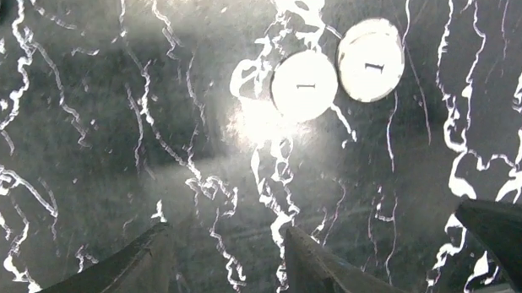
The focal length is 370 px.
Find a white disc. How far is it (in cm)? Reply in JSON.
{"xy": [305, 83], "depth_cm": 21.4}
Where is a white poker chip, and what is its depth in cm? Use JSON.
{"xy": [372, 63], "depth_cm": 21.3}
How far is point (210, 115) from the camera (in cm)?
21.4
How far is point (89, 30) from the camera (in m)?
0.19
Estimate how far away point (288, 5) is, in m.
0.20
